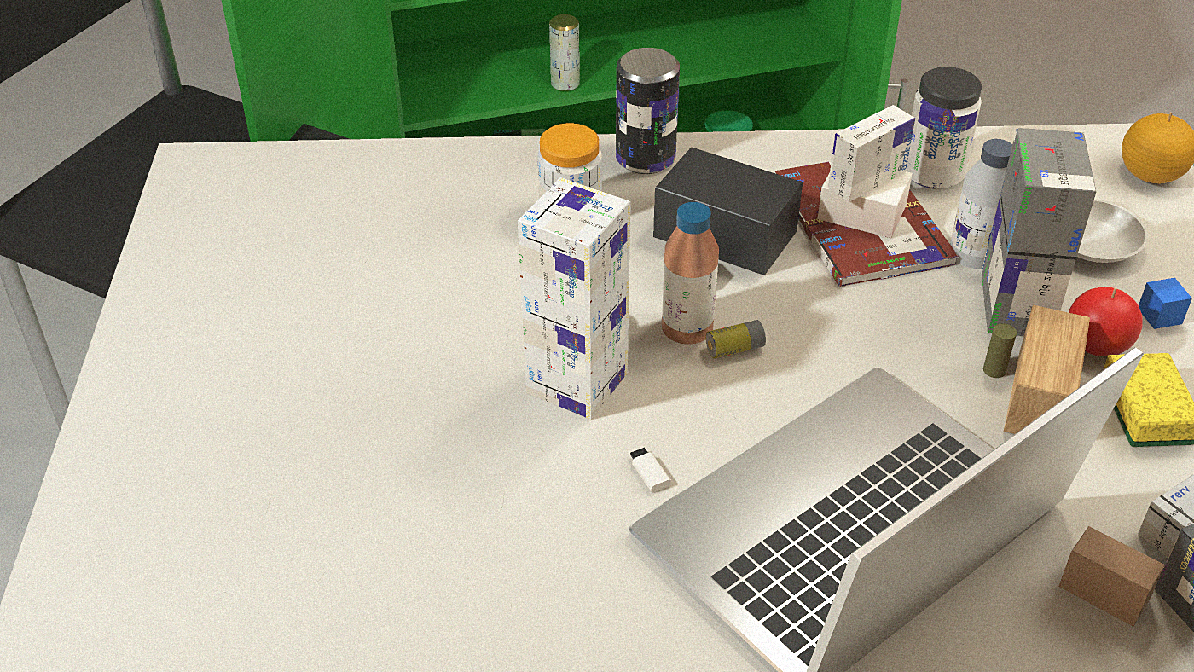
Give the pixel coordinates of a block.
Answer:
[1164,303]

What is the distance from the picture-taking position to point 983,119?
2937 millimetres

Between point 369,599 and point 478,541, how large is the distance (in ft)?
0.327

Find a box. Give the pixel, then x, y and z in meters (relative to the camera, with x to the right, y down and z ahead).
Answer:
(575,295), at (-0.018, -0.033, 1.142)

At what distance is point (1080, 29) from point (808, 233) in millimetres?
2092

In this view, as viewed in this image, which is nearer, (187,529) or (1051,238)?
(187,529)

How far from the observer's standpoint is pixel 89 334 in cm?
244.8

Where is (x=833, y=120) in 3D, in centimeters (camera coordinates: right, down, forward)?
(47.1, -42.8, 275.6)

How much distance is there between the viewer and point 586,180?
1.385 m

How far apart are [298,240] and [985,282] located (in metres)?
0.689

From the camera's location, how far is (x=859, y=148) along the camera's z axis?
1336 mm

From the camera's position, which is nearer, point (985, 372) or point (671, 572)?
point (671, 572)

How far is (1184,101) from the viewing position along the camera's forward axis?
298.6 cm

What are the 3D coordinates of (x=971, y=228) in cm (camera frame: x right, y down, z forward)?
(36.7, -10.5, 135.7)

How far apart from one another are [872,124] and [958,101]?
4.30 inches

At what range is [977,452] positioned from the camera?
1.187 metres

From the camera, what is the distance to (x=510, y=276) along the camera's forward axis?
54.23 inches

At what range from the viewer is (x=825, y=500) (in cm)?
114.7

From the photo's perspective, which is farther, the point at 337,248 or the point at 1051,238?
the point at 337,248
